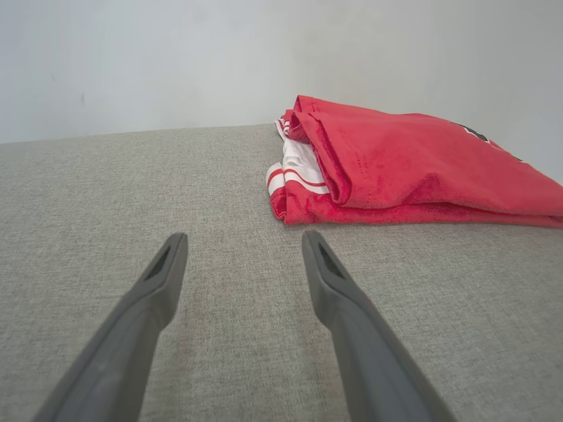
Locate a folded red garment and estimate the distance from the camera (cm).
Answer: column 406, row 170, 18.5 centimetres
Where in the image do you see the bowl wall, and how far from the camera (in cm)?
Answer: not found
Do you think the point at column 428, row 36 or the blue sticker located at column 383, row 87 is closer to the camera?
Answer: not visible
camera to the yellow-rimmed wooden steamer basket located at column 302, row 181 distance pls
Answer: no yellow-rimmed wooden steamer basket visible
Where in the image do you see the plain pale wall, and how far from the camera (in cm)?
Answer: column 114, row 65, 43.1 centimetres
